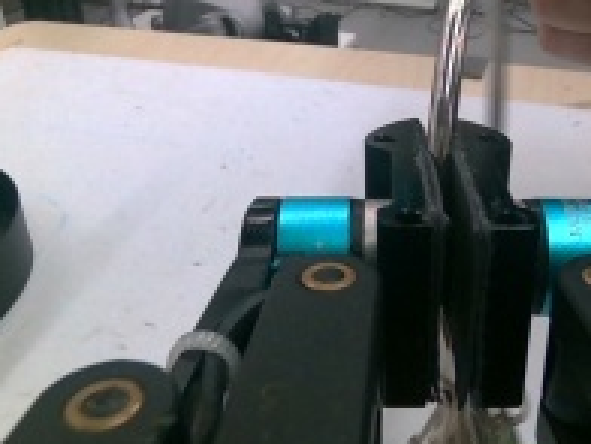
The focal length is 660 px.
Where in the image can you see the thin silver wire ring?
[456, 34]

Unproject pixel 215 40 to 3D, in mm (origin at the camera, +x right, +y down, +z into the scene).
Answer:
(-71, -165, 596)

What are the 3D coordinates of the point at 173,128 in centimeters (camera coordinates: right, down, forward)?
(-7.8, -6.2, 43.6)

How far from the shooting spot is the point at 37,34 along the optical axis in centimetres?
63.5

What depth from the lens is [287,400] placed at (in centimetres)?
5.8

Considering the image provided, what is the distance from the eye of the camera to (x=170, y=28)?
1.999 meters

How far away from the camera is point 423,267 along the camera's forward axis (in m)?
0.084

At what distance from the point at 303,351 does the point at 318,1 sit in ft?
8.931

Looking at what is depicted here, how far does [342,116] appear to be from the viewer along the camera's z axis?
0.439 metres

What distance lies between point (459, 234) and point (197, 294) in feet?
0.745

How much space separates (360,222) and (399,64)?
18.89 inches

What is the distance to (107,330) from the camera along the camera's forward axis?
11.34 inches

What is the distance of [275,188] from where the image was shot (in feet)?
1.217

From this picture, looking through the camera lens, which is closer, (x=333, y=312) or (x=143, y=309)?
(x=333, y=312)

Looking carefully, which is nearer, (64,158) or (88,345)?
(88,345)

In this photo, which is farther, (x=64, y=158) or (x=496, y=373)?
(x=64, y=158)

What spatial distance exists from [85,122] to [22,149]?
0.148 feet

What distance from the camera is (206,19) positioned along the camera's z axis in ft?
6.087
